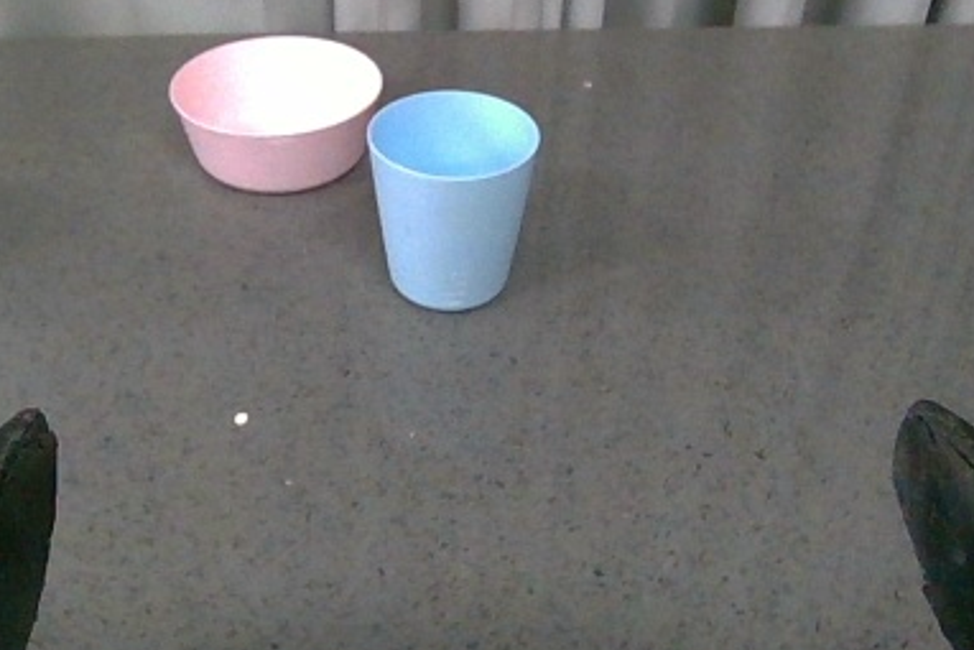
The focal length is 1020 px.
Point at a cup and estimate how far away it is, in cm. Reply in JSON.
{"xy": [452, 154], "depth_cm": 49.8}
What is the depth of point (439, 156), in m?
0.498
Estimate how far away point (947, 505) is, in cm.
9.1
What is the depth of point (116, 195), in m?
0.566
